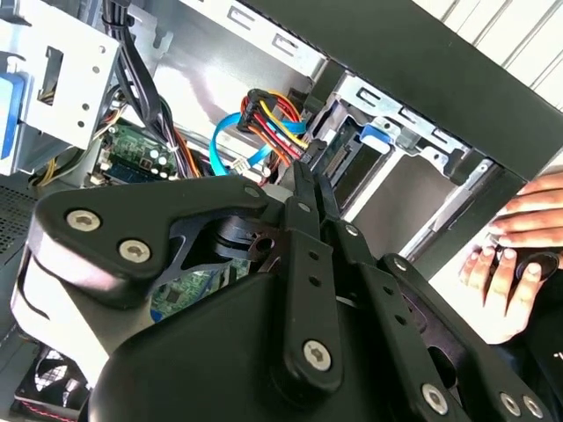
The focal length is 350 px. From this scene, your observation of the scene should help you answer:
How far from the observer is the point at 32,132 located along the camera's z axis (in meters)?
0.196

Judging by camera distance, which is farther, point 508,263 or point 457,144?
point 508,263

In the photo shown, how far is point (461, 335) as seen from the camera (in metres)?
0.095

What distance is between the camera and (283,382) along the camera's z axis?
6.1cm

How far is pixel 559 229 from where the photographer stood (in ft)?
1.210

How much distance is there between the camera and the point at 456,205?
0.665ft

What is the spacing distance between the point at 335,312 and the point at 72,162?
34.3 cm

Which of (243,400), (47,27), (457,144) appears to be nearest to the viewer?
(243,400)

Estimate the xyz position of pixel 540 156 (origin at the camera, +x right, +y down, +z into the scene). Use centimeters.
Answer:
(13.8, -2.8, 18.3)

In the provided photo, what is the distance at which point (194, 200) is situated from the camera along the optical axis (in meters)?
0.095

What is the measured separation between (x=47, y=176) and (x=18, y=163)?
151mm

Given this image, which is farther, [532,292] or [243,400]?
[532,292]

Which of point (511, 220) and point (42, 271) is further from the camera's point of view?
point (511, 220)

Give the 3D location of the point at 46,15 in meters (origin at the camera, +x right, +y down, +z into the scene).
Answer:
(-0.104, -0.086, 0.153)

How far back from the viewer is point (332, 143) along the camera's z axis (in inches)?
8.29

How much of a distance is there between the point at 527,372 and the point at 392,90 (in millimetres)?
602

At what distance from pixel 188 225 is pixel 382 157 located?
0.145 m

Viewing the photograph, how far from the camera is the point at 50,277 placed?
0.067 m

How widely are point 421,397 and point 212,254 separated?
2.88 inches

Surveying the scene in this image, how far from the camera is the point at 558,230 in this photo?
0.369 metres

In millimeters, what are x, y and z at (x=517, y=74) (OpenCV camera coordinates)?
(231, -131, 334)

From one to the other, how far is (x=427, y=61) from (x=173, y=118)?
0.832 ft

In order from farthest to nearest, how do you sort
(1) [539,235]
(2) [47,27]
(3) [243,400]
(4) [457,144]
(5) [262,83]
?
(1) [539,235]
(5) [262,83]
(4) [457,144]
(2) [47,27]
(3) [243,400]
